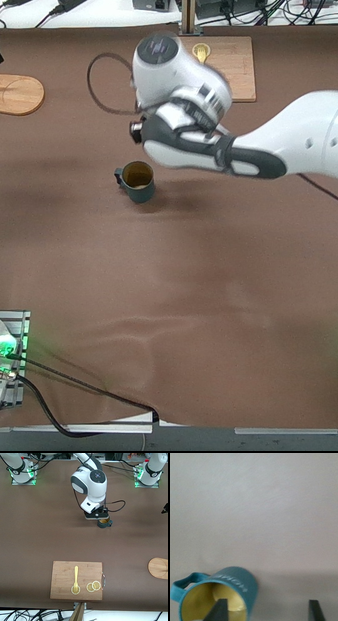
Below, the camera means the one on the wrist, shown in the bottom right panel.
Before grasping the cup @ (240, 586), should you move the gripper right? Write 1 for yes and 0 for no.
0
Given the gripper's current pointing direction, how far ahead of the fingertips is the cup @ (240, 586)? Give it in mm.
93 millimeters
